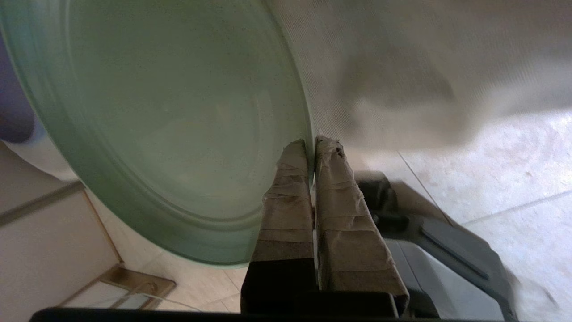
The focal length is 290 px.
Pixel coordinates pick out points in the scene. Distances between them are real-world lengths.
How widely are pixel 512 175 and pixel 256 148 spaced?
58.4 centimetres

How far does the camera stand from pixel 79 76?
17.8cm

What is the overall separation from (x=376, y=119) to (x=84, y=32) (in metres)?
0.55

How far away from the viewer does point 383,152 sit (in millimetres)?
641

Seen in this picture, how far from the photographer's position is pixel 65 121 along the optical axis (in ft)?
0.61

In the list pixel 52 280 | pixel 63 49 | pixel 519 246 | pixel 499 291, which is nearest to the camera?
pixel 63 49

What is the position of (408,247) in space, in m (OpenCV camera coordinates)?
(0.179, 0.124, 0.429)

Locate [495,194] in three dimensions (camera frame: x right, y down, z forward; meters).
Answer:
(0.413, 0.061, 0.571)

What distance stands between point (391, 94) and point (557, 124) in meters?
0.27

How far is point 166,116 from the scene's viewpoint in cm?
17.8

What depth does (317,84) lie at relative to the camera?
2.120 ft

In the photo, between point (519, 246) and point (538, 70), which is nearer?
point (538, 70)

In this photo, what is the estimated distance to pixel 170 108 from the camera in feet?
0.57

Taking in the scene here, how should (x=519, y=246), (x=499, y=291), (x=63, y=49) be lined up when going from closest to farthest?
(x=63, y=49)
(x=499, y=291)
(x=519, y=246)

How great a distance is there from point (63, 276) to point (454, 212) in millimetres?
1633

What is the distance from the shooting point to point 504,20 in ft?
1.46

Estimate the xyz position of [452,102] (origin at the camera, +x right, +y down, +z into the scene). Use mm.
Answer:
(302, -112, 530)

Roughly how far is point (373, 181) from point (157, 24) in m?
0.54

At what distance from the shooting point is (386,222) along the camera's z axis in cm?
47.9

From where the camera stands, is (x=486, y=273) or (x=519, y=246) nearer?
(x=486, y=273)

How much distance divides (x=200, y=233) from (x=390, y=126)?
0.51 meters

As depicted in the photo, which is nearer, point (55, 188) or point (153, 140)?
point (153, 140)

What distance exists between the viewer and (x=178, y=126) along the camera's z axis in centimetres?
17.8
